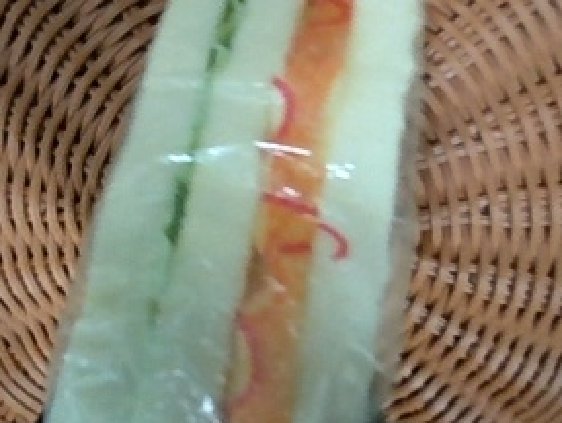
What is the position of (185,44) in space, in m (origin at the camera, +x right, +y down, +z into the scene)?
(-0.018, -0.032, 0.151)

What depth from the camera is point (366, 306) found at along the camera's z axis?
5.03 inches

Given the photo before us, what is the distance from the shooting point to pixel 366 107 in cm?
13.9

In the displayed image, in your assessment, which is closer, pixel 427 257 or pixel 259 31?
pixel 259 31

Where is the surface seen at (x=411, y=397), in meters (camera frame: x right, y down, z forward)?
(0.036, 0.051, 0.228)

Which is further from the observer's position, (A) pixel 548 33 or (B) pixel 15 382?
(B) pixel 15 382

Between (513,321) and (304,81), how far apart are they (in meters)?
0.107

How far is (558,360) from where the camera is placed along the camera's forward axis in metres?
0.222

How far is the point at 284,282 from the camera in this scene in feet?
0.416

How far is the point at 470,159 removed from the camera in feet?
0.666

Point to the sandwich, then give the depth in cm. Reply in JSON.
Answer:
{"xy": [257, 302], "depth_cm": 12.6}

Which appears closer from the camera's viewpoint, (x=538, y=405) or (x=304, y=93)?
(x=304, y=93)

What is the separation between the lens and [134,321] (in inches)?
4.98

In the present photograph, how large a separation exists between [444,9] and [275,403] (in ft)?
0.373

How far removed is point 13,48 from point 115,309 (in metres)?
0.110

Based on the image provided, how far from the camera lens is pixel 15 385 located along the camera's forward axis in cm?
24.5

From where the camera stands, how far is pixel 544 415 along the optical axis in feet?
0.740
